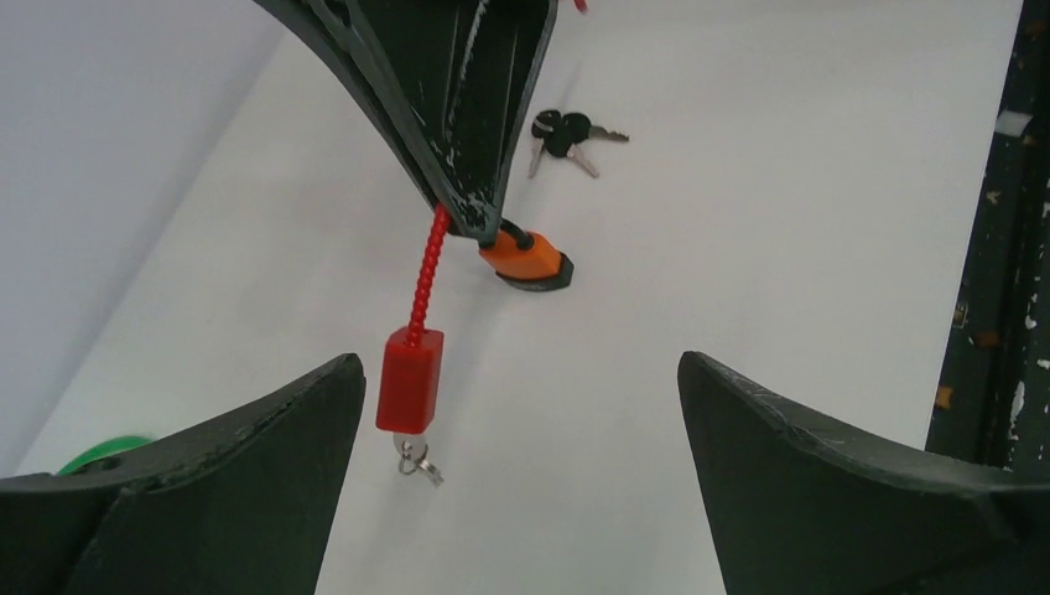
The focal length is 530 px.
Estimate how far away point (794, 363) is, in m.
0.251
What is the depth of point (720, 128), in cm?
32.1
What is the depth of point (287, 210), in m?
0.495
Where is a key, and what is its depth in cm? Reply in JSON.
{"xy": [585, 130], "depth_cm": 36.2}
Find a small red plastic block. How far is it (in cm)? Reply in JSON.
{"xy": [410, 362], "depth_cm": 17.8}
